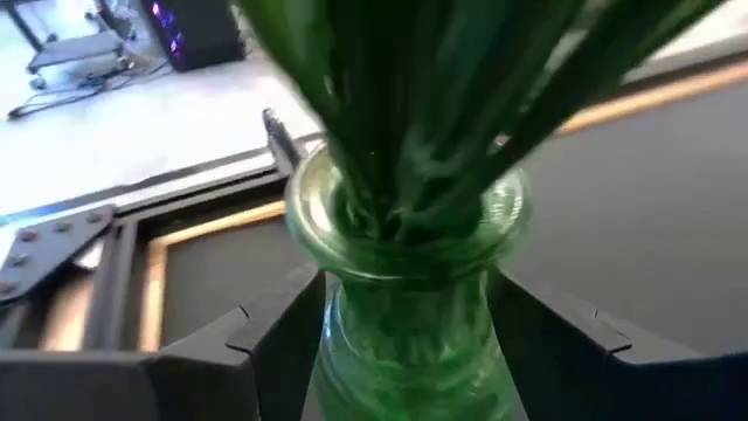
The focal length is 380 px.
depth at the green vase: 8.1 cm
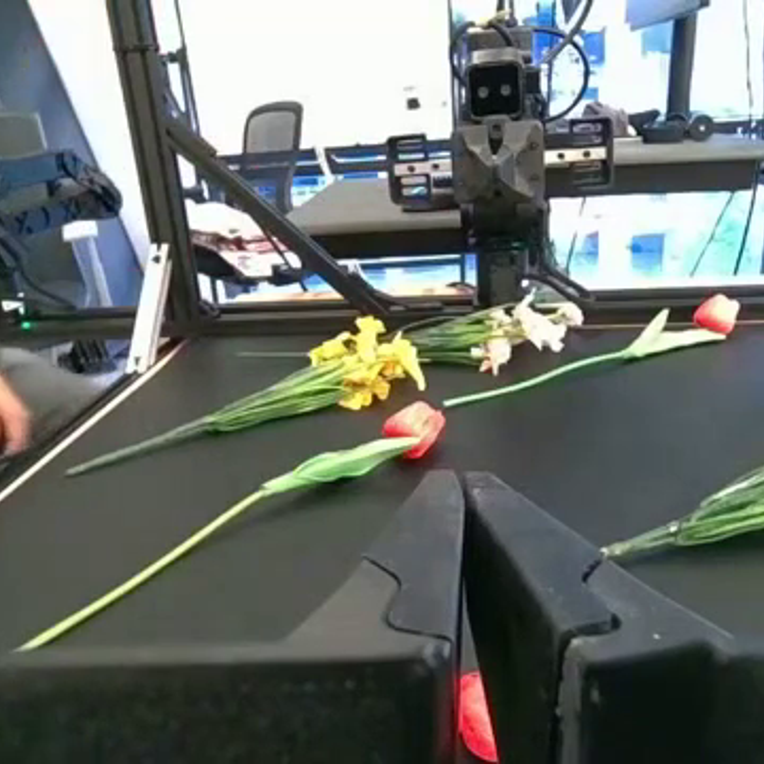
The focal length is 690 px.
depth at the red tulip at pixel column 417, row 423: 47.9 cm
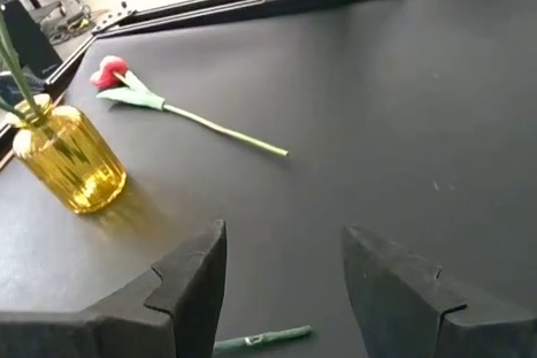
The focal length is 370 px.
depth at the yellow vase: 28.8 cm
